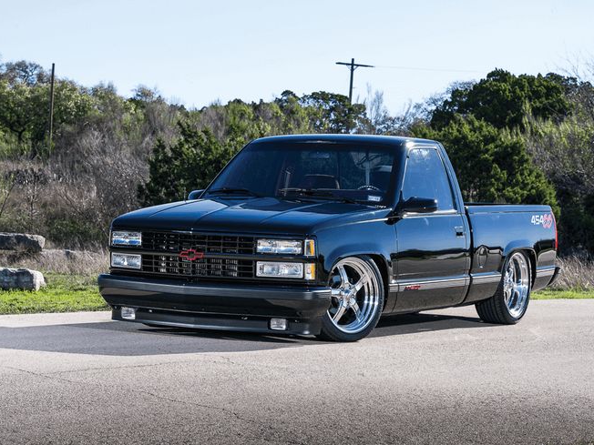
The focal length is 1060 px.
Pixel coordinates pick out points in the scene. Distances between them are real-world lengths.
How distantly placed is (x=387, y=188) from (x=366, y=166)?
0.35m

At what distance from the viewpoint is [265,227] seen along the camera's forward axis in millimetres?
8962

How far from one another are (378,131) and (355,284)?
4220 centimetres

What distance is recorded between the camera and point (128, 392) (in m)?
7.46

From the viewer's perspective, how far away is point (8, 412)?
22.3 feet

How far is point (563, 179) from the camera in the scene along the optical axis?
38.6 meters

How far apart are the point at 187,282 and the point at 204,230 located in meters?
0.47

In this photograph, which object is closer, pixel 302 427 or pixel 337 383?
pixel 302 427

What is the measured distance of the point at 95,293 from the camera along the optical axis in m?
15.4

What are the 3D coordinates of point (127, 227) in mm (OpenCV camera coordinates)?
(-1536, 49, 9570)

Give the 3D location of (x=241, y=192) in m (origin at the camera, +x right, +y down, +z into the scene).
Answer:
(-0.55, -0.30, 10.46)

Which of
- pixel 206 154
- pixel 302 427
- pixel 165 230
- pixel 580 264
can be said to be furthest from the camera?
pixel 206 154

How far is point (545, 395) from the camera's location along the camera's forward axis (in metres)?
7.98

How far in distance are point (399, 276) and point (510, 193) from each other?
22.0 meters

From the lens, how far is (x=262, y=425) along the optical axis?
21.6ft

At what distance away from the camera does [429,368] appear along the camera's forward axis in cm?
895

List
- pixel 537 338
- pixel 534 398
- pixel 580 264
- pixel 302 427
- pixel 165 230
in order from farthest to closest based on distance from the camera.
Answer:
pixel 580 264, pixel 537 338, pixel 165 230, pixel 534 398, pixel 302 427

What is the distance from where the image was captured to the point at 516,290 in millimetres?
12355

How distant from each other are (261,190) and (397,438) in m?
4.45

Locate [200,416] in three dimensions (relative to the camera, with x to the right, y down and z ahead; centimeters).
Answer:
(-62, 125, 679)

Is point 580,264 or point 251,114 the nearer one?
point 580,264

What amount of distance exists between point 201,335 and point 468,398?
3.47m

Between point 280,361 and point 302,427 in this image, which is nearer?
point 302,427
